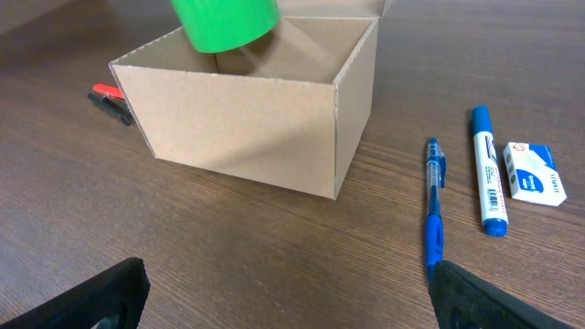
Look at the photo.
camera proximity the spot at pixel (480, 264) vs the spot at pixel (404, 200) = spot at pixel (480, 264)
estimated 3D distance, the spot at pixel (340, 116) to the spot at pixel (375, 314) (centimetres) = 13.4
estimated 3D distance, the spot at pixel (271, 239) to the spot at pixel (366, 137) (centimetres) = 14.3
